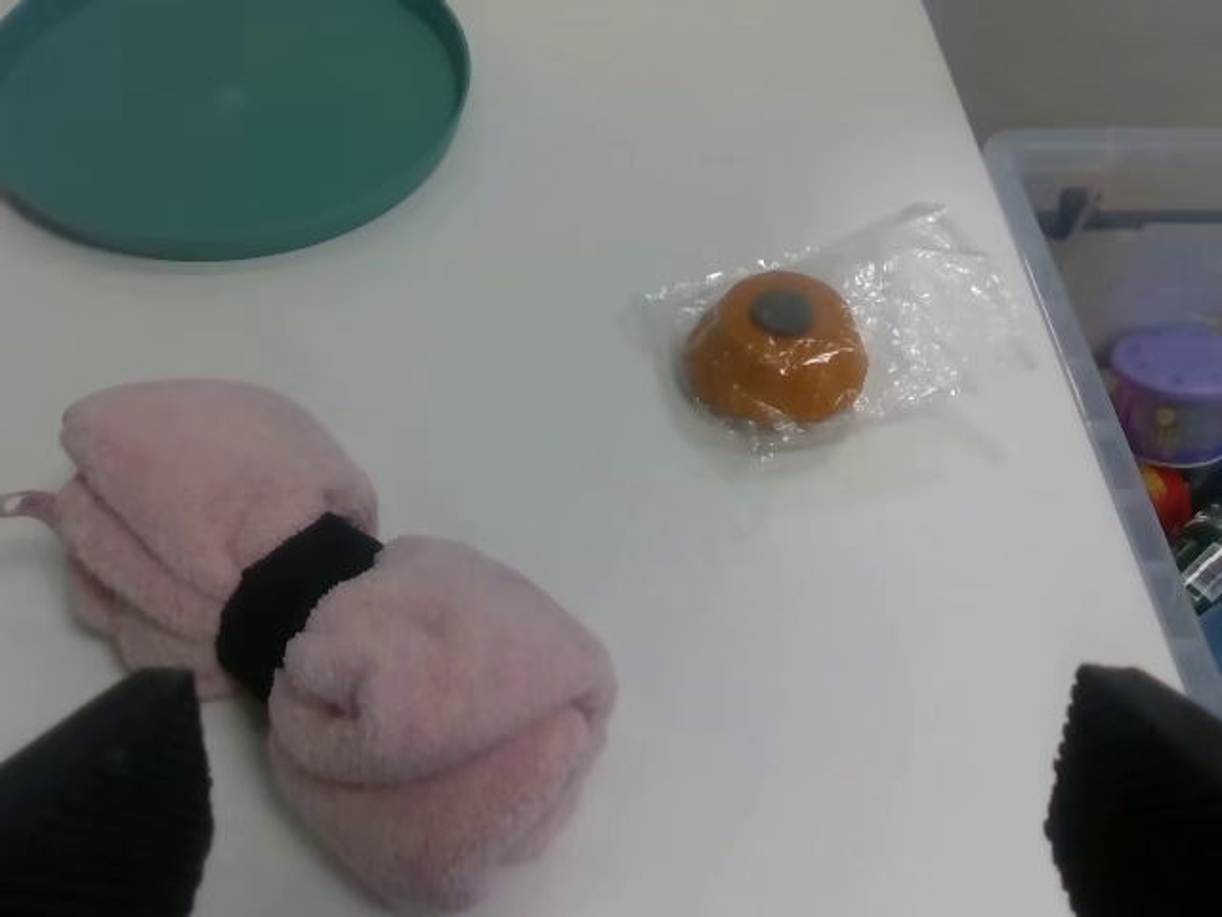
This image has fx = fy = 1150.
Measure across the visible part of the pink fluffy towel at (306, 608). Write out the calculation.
Actual size ~ 18.7 cm
Edge pixels: (72, 405), (558, 827)
Size in pixels = sqrt((558 - 72)**2 + (827 - 405)**2) = 644 px
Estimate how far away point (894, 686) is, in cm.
38.7
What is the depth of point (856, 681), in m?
0.387
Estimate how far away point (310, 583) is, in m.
0.327
